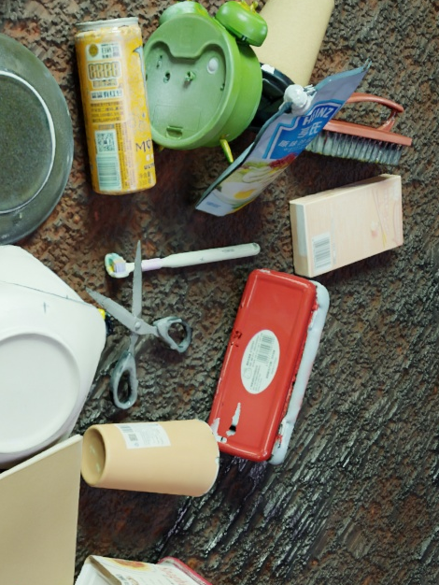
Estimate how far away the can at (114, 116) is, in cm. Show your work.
Edges: (106, 19), (126, 194)
Real span parallel to the image plane ≈ 15.4 cm
Span in the image = √((126 - 106)² + (194 - 19)²) = 176 px
Focal length ≈ 860 px
Distance from the camera = focal length · real span / span in the image = 860 · 15.4 / 176 = 75.2 cm
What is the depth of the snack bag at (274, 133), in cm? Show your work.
Edges: (339, 73), (213, 215)
Real span parallel to the image plane ≈ 17.5 cm
Span in the image = √((339 - 213)² + (215 - 73)²) = 190 px
Distance from the camera = focal length · real span / span in the image = 860 · 17.5 / 190 = 79.2 cm
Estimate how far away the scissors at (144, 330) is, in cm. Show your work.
Edges: (140, 242), (121, 409)
Real span parallel to the image plane ≈ 16.0 cm
Span in the image = √((140 - 121)² + (409 - 242)²) = 168 px
Distance from the camera = focal length · real span / span in the image = 860 · 16.0 / 168 = 81.9 cm
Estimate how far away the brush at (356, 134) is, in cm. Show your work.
Edges: (322, 128), (411, 143)
Real span parallel to the image plane ≈ 9.7 cm
Span in the image = √((411 - 322)² + (143 - 128)²) = 90 px
Distance from the camera = focal length · real span / span in the image = 860 · 9.7 / 90 = 92.7 cm
